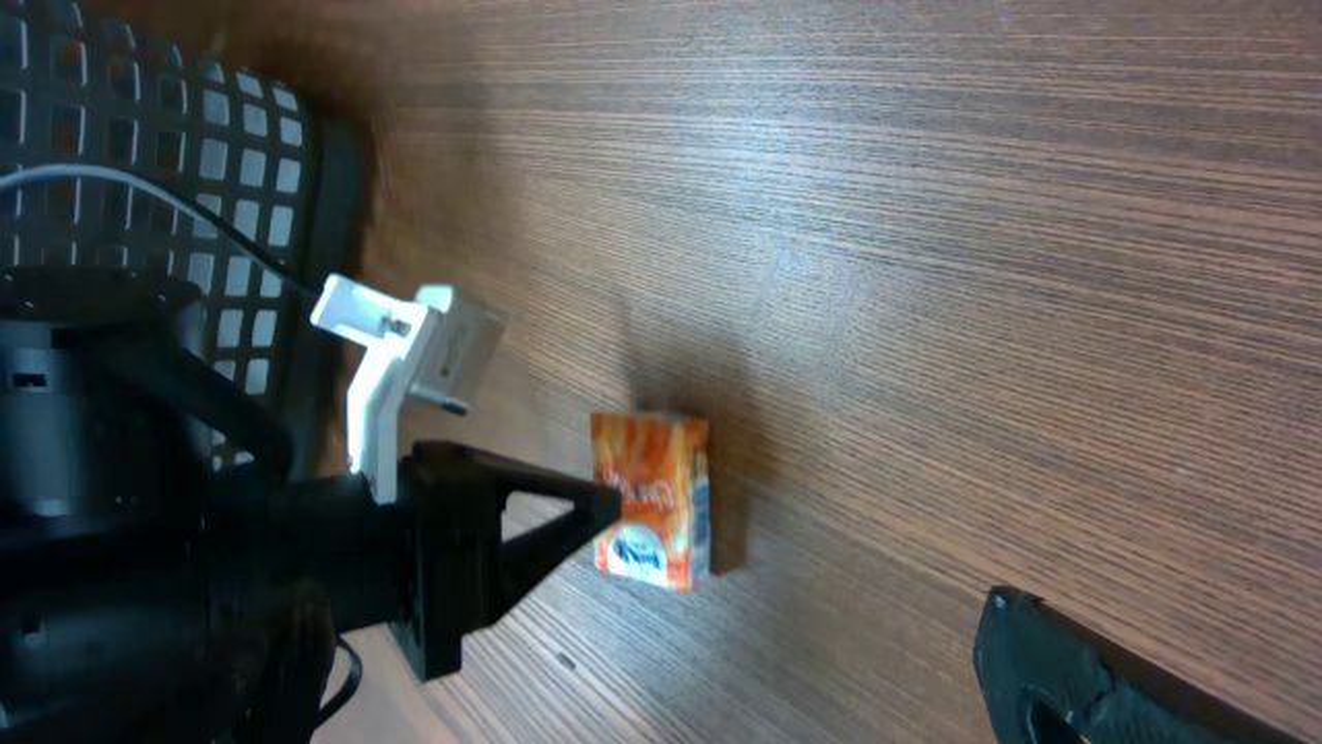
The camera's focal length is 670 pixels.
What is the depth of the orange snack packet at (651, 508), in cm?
28.8
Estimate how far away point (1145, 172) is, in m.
0.200
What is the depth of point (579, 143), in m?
0.344
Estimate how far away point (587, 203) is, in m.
0.340
